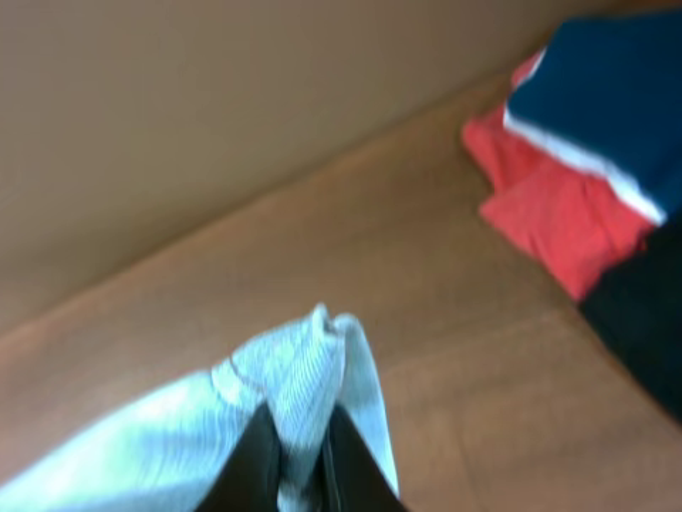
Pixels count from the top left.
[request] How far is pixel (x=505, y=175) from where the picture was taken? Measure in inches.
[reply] Depth: 16.7 inches.
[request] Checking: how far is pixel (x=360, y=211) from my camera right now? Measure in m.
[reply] Its depth is about 0.471 metres.
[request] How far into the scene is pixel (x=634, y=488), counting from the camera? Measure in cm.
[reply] Maybe 30.9 centimetres.
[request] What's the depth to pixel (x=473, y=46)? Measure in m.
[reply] I'd estimate 0.441 metres.
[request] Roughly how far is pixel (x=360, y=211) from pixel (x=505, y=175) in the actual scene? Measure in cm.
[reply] 13.9 centimetres
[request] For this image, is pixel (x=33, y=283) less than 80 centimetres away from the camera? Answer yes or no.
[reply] yes
